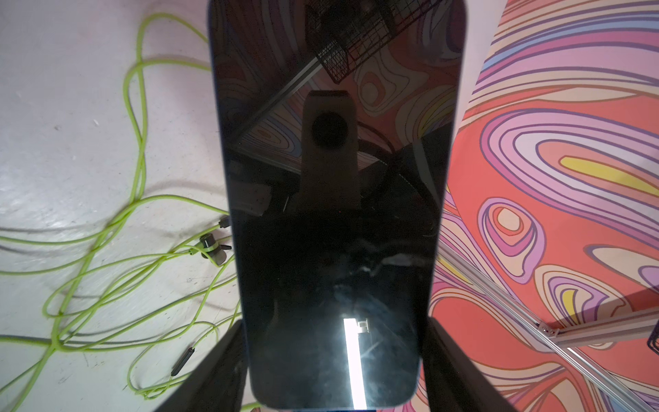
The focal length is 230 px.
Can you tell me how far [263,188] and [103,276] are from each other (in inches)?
6.15

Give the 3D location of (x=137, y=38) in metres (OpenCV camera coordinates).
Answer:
(-0.085, -0.068, 0.101)

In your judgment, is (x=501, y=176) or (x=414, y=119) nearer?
(x=414, y=119)

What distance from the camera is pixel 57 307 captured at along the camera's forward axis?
0.14 metres

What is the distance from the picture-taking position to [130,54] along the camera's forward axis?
4.03 inches

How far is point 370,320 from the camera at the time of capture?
81mm

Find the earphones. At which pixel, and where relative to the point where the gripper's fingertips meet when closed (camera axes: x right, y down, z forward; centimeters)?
(139, 107), offset (-9.6, -9.5, 1.9)

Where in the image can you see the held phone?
(331,214)

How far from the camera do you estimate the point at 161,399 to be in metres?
0.27

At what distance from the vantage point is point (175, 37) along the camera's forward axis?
10.9 cm

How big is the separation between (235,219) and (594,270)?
726 millimetres

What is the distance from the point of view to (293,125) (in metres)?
0.07

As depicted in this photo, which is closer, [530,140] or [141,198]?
[141,198]

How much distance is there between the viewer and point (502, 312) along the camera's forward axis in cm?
70.5

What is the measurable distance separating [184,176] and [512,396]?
2.850ft

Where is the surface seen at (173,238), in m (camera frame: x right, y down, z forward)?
(-0.114, 0.024, 0.168)

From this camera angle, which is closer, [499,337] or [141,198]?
[141,198]

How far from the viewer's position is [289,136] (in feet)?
0.22

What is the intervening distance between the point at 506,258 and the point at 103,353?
81.3cm
